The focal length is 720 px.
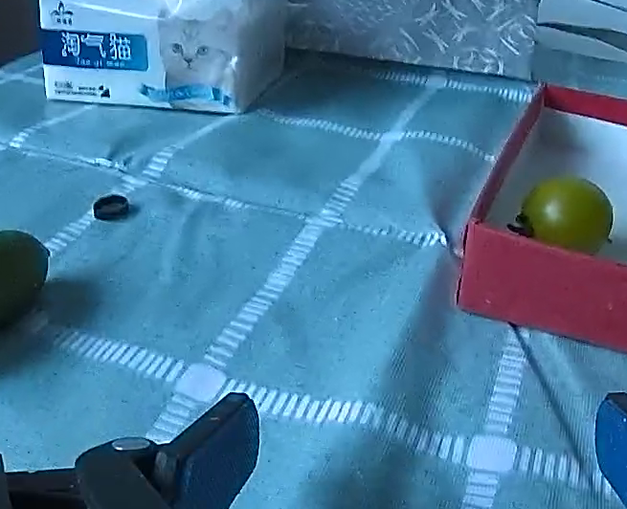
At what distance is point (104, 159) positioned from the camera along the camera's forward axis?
340mm

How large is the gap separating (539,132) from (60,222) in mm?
247

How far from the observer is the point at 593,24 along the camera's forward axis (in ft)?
1.764

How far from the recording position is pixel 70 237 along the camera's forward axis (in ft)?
0.917

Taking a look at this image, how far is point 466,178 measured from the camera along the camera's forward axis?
334 mm

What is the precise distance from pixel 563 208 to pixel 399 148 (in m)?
0.126

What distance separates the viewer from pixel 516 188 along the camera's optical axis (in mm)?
308

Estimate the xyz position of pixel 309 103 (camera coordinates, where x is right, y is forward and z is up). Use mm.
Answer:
(-3, 422, 89)

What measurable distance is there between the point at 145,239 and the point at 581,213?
0.170 m

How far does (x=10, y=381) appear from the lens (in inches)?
8.22

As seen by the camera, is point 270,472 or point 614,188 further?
point 614,188

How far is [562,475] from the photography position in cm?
18.0

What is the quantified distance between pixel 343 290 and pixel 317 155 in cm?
11.7

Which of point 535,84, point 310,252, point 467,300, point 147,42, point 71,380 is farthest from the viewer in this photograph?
point 535,84

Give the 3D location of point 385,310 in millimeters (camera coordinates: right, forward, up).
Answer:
(24, 245, -19)

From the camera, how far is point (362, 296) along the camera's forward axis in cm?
25.3

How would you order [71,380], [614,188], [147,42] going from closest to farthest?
[71,380] → [614,188] → [147,42]

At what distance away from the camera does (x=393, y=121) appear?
1.313ft

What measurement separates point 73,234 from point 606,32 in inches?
18.22

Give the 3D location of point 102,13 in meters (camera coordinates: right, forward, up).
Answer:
(-0.123, 0.379, 0.134)

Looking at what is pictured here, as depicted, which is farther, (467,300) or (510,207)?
(510,207)

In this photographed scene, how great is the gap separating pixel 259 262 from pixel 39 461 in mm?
117

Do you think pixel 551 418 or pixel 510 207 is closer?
pixel 551 418
